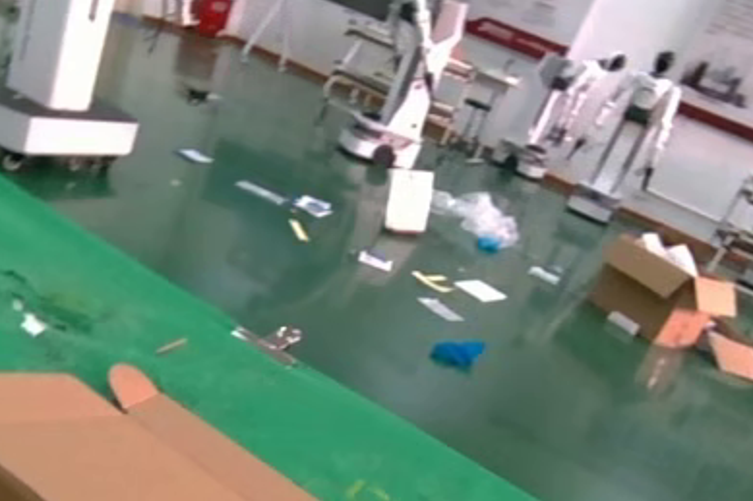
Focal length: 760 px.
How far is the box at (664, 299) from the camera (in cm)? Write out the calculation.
Real span: about 60.1 cm
Edges: (603, 271), (710, 321)
Apparent span = sqrt((710 - 603)^2 + (321 - 271)^2) = 118 px
Distance = focal length * real span / apparent span = 760 * 60.1 / 118 = 387.1 cm
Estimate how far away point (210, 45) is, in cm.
671.8
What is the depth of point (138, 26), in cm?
659.0
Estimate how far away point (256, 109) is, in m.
5.70
